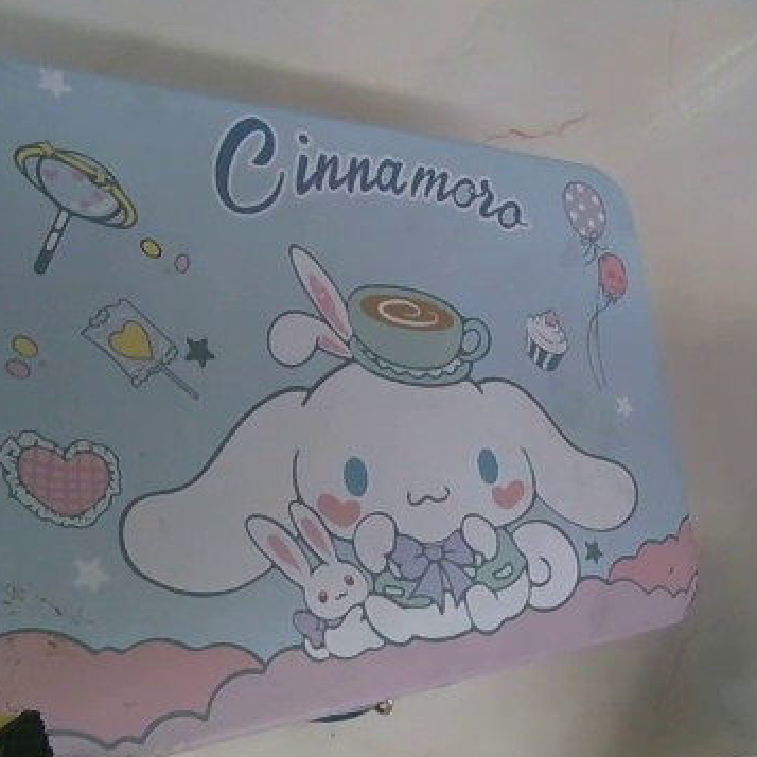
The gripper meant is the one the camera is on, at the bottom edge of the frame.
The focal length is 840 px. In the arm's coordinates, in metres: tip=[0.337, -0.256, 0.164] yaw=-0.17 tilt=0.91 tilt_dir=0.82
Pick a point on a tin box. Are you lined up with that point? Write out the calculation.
Tin box: at (319, 403)
Going straight down, the gripper lands at: (231, 729)
Gap right in the image ≈ 0.014 m
Gap up in the image ≈ 0.064 m
Image right, in the arm's axes = (cos(yaw), sin(yaw)) = (cos(-0.17), sin(-0.17)) = (0.986, -0.169)
Image up, in the arm's axes = (-sin(yaw), cos(yaw)) = (0.169, 0.986)
Move = gap right × image right + gap up × image up = 0.014 × (0.986, -0.169) + 0.064 × (0.169, 0.986) = (0.025, 0.061) m
New position = tip + move = (0.337, -0.256) + (0.025, 0.061) = (0.362, -0.195) m
Length of the move = √(0.025² + 0.061²) = 0.066 m
Lined up (within 0.02 m)? 0.066 ≥ 0.02, so no
